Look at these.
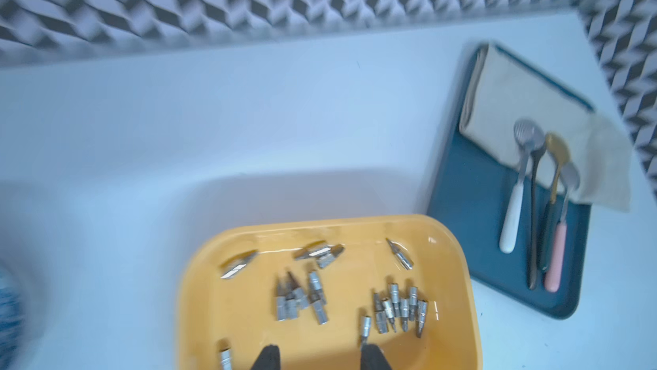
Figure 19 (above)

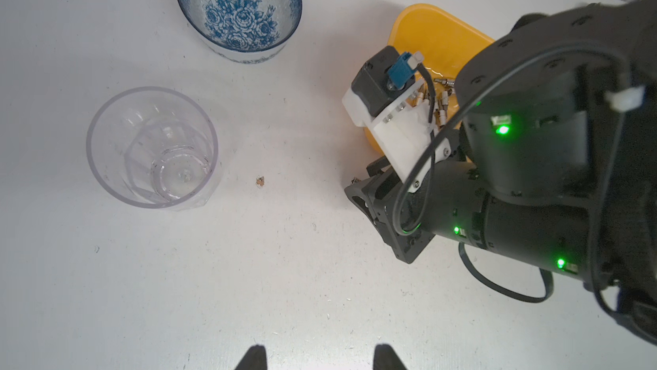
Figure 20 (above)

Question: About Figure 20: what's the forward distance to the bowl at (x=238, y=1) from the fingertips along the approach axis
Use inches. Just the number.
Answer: 11.6

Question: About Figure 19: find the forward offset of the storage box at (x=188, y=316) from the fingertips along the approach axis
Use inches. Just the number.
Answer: 3.2

